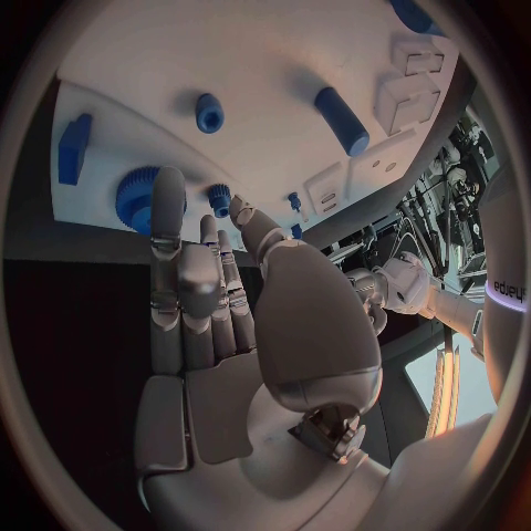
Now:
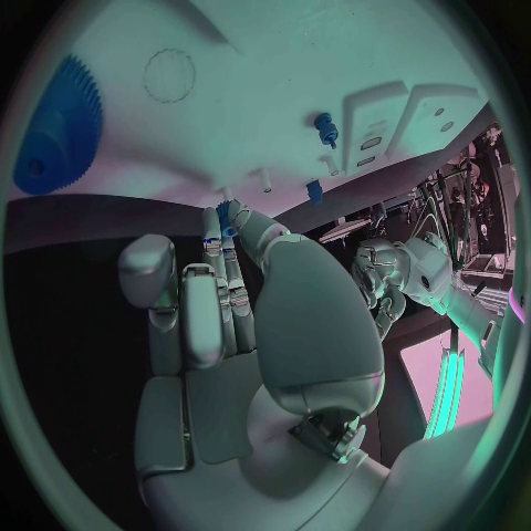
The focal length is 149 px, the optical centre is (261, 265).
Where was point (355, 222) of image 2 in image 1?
[349, 247]
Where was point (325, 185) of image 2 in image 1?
[304, 226]
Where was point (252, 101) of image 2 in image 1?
[253, 197]
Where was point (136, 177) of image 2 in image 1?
[187, 231]
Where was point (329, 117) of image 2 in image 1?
[295, 194]
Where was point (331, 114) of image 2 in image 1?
[297, 192]
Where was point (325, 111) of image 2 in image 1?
[293, 191]
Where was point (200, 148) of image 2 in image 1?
[225, 218]
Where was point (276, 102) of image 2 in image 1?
[264, 195]
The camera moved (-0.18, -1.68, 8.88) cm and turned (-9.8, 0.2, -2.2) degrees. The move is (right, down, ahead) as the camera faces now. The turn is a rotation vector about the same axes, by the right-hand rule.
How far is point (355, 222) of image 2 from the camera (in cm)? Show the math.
Same point in image 1: (349, 247)
Lens distortion: too large to triangulate
Depth ≈ 131.5 cm
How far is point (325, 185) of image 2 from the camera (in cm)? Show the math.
Same point in image 1: (304, 226)
Lens distortion: too large to triangulate
Depth ≈ 21.2 cm
